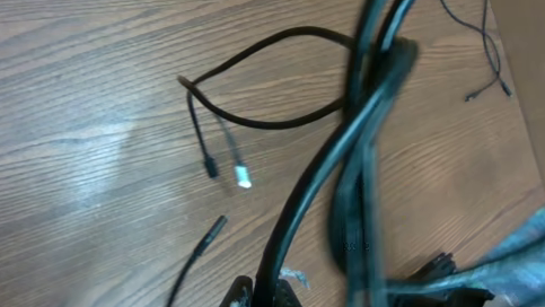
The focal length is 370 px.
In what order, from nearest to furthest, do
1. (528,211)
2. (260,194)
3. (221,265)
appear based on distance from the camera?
(221,265), (260,194), (528,211)

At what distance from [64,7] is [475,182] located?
2.435 feet

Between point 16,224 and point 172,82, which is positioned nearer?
point 16,224

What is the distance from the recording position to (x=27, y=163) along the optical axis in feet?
1.19

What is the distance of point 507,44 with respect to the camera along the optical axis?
2.771 feet

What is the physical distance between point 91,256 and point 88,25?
255 millimetres

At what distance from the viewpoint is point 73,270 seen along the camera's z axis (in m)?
0.37

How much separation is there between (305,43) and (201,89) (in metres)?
0.19

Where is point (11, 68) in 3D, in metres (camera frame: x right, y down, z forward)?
(-0.264, -0.086, 0.368)

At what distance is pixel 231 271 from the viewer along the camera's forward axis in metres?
0.45

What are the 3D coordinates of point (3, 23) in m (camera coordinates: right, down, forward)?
(-0.273, -0.132, 0.370)

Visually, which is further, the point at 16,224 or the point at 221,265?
the point at 221,265

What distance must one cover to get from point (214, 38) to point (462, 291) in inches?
17.81

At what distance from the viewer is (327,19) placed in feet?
1.94

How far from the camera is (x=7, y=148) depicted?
356 mm

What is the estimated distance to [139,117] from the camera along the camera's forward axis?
0.42 metres

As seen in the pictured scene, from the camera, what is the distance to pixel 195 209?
44.2 cm

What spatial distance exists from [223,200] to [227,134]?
3.32 inches

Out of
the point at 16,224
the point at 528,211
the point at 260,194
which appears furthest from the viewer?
the point at 528,211

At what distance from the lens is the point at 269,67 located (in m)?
0.52

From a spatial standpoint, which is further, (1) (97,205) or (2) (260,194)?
(2) (260,194)

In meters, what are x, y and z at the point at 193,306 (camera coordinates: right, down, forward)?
(-0.093, 0.180, 0.424)

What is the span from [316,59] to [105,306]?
17.10 inches
